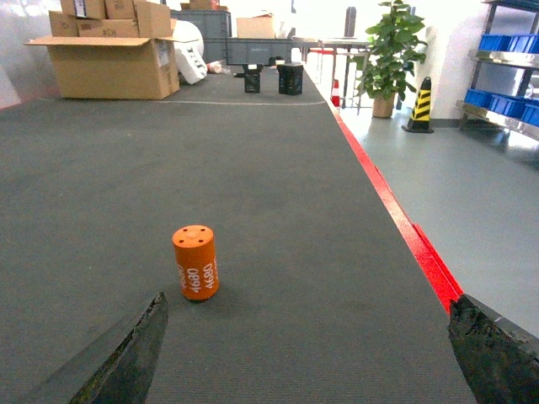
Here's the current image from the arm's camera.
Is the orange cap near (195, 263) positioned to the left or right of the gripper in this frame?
left
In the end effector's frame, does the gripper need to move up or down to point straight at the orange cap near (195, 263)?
down
